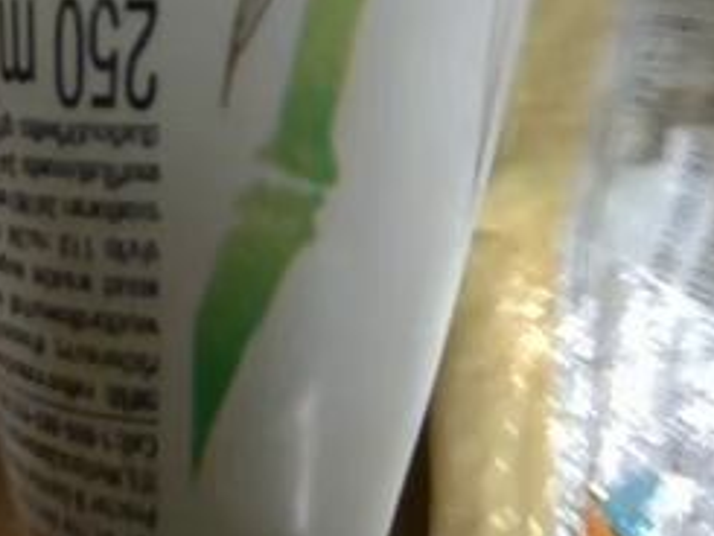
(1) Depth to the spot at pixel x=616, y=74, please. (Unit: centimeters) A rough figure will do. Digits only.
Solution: 13
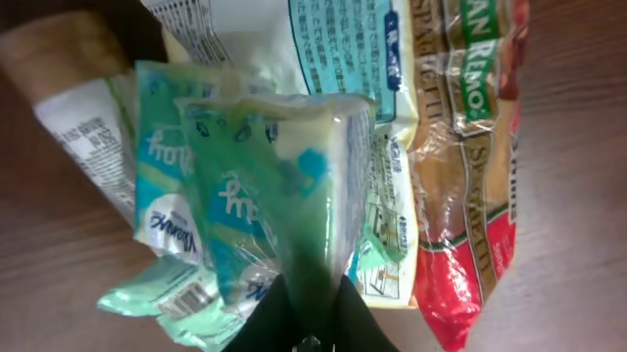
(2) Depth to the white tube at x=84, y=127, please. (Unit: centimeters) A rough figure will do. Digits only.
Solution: 14
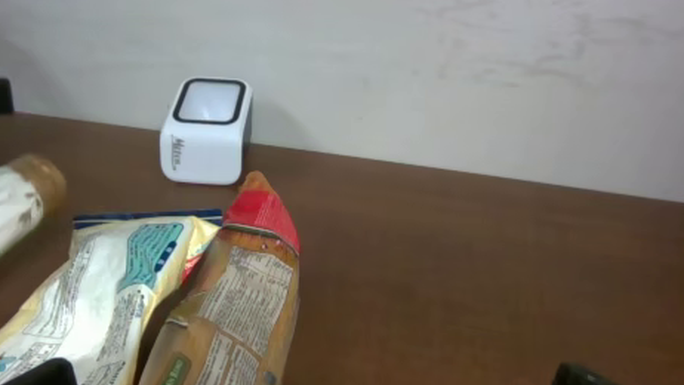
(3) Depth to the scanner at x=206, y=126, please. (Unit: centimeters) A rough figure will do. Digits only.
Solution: 52
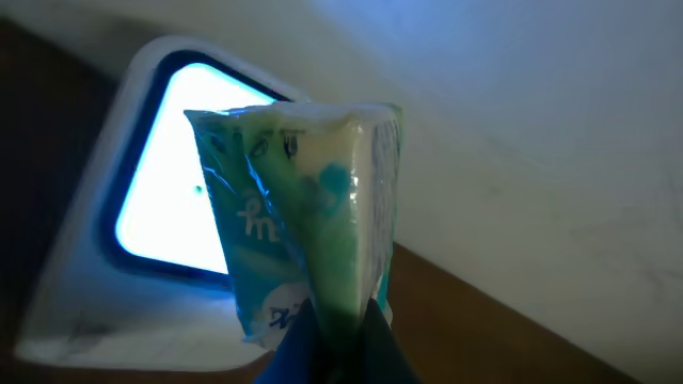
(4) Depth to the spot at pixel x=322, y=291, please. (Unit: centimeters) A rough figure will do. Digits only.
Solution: 8
